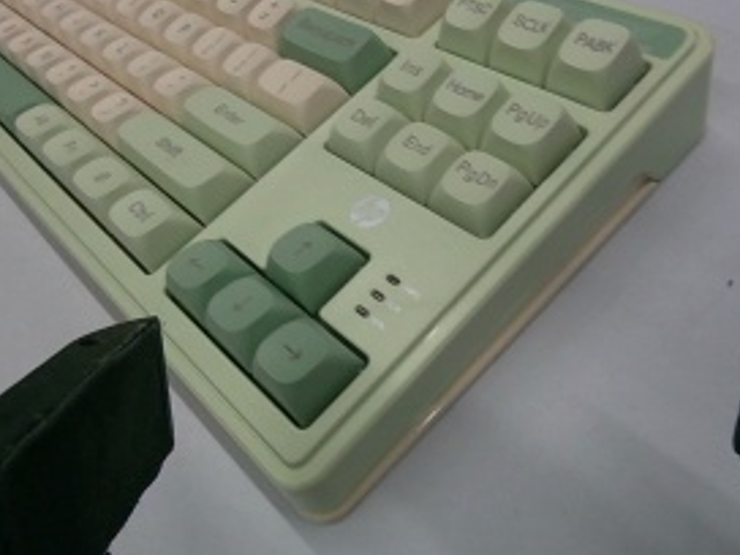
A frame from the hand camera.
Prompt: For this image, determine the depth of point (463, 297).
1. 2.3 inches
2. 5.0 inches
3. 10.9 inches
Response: 2

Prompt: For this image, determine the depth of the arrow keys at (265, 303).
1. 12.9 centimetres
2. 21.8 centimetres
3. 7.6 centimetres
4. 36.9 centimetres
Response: 1

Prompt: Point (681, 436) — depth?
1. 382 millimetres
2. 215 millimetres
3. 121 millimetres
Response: 3

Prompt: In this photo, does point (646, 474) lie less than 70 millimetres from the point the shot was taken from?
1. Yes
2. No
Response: 2

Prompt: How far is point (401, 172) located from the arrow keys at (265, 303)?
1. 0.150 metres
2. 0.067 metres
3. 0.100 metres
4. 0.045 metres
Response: 4

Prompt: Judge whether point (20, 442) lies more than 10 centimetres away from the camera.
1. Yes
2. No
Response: 2

